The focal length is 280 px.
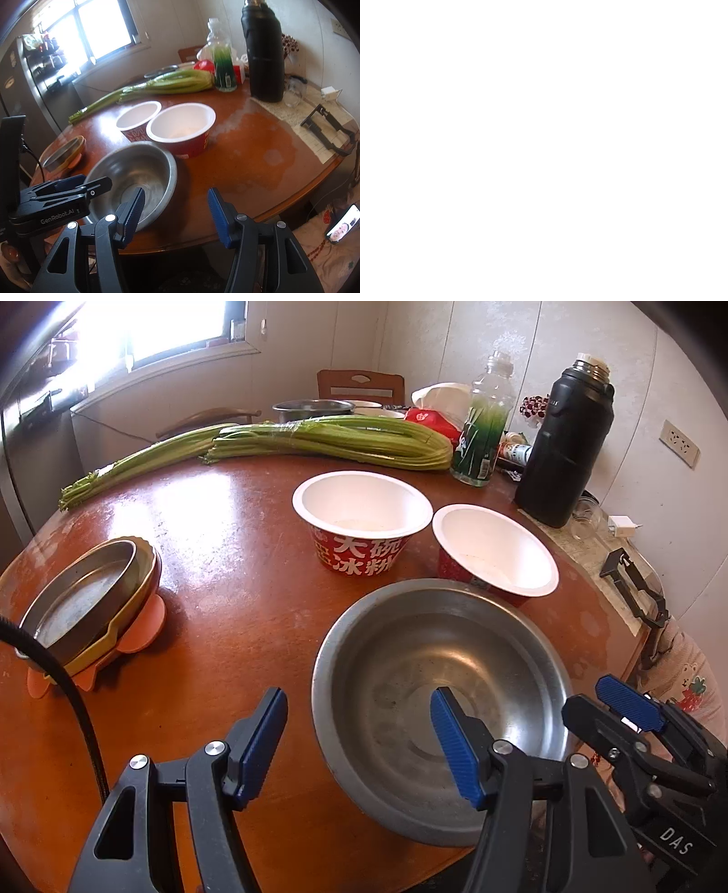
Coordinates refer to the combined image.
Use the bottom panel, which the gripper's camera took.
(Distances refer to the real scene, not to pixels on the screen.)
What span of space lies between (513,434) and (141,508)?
751 millimetres

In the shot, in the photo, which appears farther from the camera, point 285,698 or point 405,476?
point 405,476

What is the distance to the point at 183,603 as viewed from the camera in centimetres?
18.8

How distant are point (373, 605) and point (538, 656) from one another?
10.8cm

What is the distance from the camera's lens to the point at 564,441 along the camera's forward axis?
0.806ft

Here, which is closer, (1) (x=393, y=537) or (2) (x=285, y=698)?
(2) (x=285, y=698)

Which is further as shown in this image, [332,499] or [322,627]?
[332,499]

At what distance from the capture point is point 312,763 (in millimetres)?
135

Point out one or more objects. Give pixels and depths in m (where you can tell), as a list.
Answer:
- black thermos (565, 447): 0.249 m
- steel plate (77, 597)
- round wooden table (227, 556): 0.226 m
- green bottle (482, 433): 0.312 m
- wide steel bowl (446, 656): 0.174 m

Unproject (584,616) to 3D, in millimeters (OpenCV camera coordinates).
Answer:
(240, -3, 232)

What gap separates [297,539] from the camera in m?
0.247

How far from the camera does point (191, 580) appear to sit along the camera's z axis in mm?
204

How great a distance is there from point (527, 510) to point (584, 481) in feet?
0.362

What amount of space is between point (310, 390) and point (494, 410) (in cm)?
117.9

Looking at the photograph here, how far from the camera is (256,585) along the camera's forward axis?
0.679ft

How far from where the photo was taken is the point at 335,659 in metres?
0.128

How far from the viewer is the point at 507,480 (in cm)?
44.0

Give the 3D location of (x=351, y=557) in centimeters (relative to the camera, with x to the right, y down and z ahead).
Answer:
(-0.7, -4.5, 19.7)
